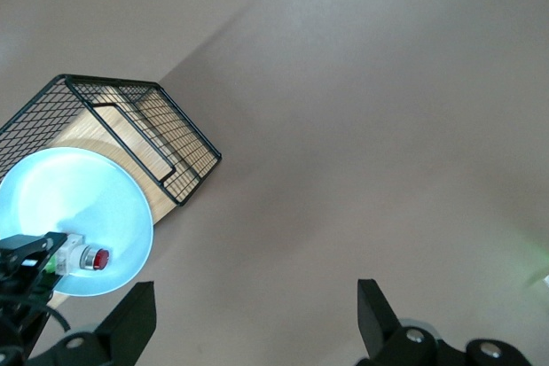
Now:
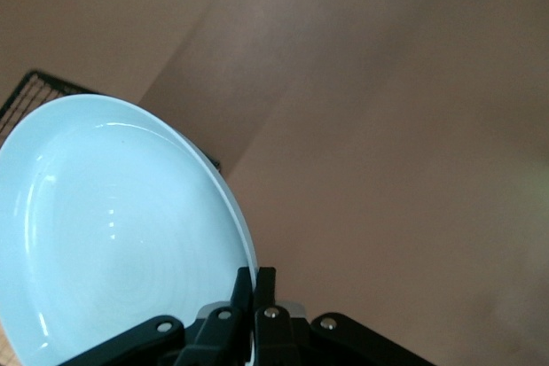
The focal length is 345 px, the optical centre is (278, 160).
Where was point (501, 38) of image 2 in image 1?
[526, 113]
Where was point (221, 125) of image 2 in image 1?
[231, 121]
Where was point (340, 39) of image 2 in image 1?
[366, 71]
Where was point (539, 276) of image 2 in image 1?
[477, 332]
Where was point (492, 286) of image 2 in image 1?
[432, 328]
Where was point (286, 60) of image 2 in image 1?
[309, 77]
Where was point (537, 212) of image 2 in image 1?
[497, 279]
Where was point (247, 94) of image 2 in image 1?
[263, 99]
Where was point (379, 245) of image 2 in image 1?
[342, 265]
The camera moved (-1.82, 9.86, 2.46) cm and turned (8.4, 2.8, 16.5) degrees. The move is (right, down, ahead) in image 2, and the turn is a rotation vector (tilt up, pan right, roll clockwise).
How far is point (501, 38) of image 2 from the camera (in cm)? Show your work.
Same point in image 1: (526, 113)
Lens distortion: small
Corrected for the turn = (526, 113) rotated by (-8.4, -2.8, -16.5) degrees = (481, 102)
Shift in y = 102 − 38 = 64 px
Pixels from centre = 102 − 160 = -58 px
Depth = (focal length × move down − pixels from centre × move ahead) ÷ shift = (345 × 9.86 − (-58) × 2.46) ÷ 64 = (3401.7 − (-142.68)) ÷ 64 = 3544.38 ÷ 64 = 55.4 cm
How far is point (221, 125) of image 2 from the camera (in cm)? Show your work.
Same point in image 1: (231, 121)
Lens distortion: small
Corrected for the turn = (231, 121) rotated by (-8.4, -2.8, -16.5) degrees = (212, 188)
Shift in y = 188 − 125 = 63 px
Pixels from centre = 188 − 160 = 28 px
Depth = (focal length × move down − pixels from centre × move ahead) ÷ shift = (345 × 9.86 − 28 × 2.46) ÷ 63 = (3401.7 − 68.88) ÷ 63 = 3332.82 ÷ 63 = 52.9 cm
